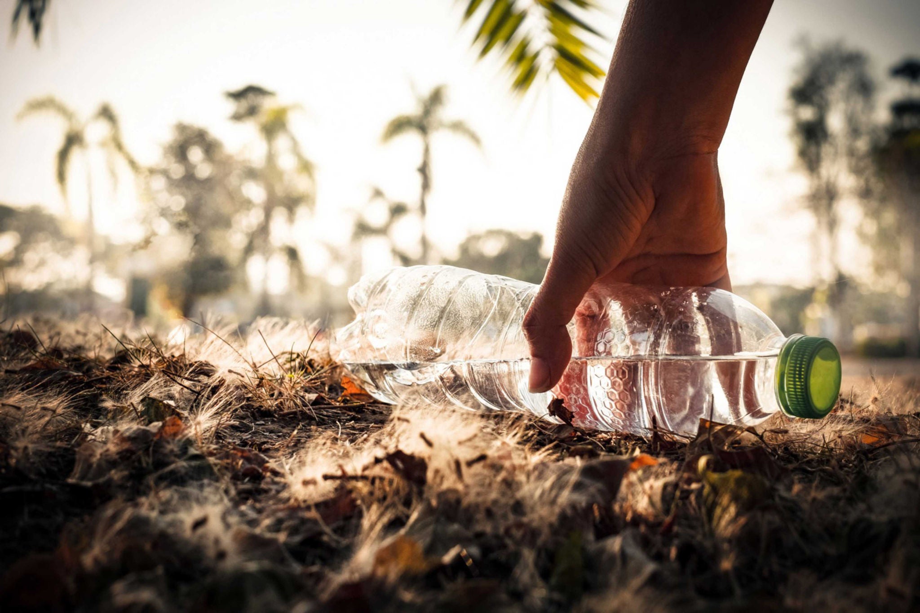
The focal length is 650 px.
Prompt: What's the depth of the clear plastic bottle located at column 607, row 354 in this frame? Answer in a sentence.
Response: The depth at the clear plastic bottle located at column 607, row 354 is 29.4 centimeters.

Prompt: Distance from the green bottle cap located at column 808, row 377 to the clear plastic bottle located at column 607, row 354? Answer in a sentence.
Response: Measured point to point, the clear plastic bottle located at column 607, row 354 and the green bottle cap located at column 808, row 377 are 9.1 centimeters apart.

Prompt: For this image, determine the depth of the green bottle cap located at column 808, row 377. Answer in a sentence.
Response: The depth at the green bottle cap located at column 808, row 377 is 21.8 centimeters.

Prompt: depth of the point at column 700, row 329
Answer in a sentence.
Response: The point at column 700, row 329 lies at roughly 28.2 centimeters from the camera.

